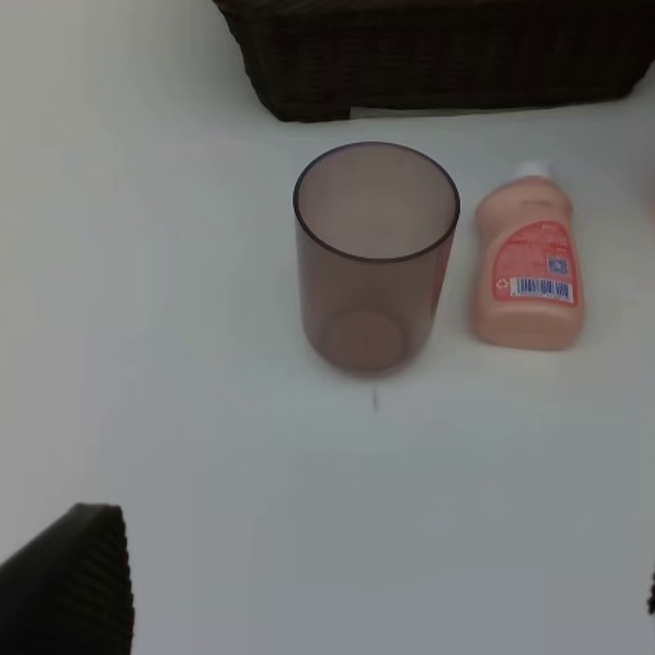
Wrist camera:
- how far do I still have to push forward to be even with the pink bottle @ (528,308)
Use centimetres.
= 28.0
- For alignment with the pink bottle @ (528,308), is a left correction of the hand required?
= no
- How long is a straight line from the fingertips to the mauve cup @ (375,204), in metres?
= 0.264
